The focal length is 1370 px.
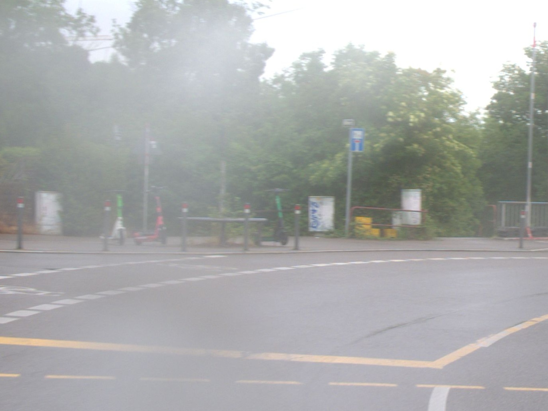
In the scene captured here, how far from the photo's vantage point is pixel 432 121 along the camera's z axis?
128 feet

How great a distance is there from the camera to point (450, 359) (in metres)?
12.8

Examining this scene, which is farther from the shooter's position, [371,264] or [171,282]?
[371,264]

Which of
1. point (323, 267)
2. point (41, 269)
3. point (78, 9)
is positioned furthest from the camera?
point (78, 9)

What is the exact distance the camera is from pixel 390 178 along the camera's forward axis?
39646 millimetres

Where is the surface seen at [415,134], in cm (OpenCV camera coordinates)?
(406, -203, 3925)

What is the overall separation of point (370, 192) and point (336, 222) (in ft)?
4.42

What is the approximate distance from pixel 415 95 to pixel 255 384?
2988 cm

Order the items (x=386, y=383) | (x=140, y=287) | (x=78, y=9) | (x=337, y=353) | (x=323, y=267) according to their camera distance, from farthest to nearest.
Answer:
1. (x=78, y=9)
2. (x=323, y=267)
3. (x=140, y=287)
4. (x=337, y=353)
5. (x=386, y=383)

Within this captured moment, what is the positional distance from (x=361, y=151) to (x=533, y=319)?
20.2 meters

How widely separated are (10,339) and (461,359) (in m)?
4.24

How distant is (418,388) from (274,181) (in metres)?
31.0

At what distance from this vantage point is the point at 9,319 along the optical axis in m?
14.1

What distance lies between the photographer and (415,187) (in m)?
39.7

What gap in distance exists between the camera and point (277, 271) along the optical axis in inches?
899

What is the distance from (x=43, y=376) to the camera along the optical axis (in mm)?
10624

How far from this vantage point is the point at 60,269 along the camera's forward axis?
802 inches

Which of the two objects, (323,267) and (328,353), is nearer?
(328,353)

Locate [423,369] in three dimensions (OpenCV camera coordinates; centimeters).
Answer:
(131, 143, 1199)

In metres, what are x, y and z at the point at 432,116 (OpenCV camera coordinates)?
(4.50, -2.50, 38.74)

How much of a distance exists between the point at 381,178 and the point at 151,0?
22.8 m

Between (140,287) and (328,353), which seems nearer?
(328,353)

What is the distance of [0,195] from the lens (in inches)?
1304
